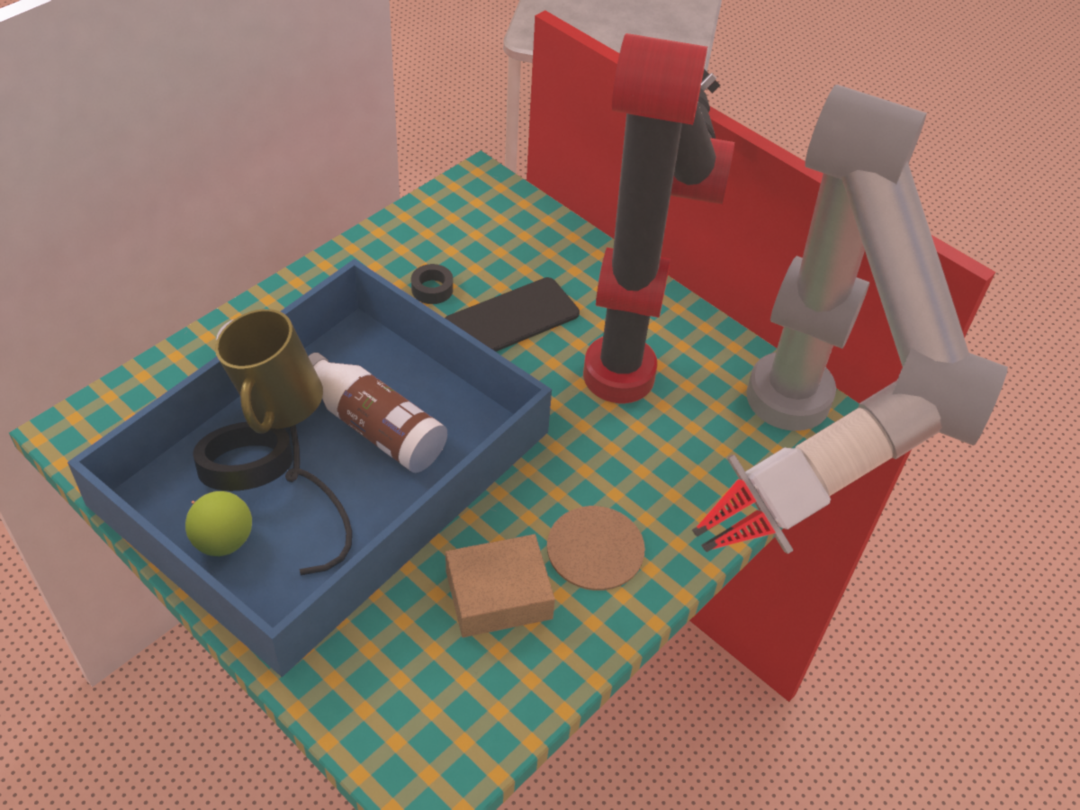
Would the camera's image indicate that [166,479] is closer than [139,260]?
Yes

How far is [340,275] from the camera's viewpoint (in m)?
1.38

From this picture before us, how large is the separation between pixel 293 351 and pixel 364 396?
0.10m

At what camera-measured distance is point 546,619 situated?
119.1 centimetres

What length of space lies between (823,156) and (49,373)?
105.5 cm

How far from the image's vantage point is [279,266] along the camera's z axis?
1.79m

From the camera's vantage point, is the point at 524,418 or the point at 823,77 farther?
the point at 823,77

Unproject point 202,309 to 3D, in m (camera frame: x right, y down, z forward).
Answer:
(-0.485, -0.138, 1.717)

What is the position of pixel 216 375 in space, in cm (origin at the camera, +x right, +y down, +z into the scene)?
(-35.2, -3.2, 129.9)

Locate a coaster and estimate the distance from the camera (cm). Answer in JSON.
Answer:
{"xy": [596, 548], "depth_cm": 124.5}

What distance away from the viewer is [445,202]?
1586 mm

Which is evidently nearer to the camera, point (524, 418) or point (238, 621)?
point (238, 621)

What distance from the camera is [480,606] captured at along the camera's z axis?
3.788 feet

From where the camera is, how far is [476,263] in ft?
4.97

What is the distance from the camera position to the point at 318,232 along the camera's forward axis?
1810 mm

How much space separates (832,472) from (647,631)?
27.6cm

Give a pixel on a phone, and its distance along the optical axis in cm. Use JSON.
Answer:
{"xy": [517, 314], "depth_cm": 144.9}

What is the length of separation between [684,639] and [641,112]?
4.459 feet

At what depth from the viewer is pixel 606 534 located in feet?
4.12
